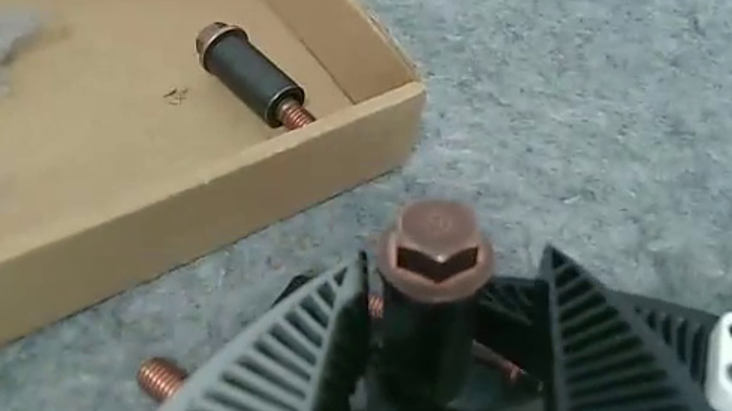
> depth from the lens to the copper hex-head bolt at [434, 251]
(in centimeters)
10.7 centimeters or so.
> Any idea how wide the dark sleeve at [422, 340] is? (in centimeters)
Around 1.6 centimeters across.
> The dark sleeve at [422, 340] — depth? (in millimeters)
About 115 millimeters from the camera.
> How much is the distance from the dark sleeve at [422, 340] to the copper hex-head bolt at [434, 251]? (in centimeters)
About 1.8 centimeters apart.
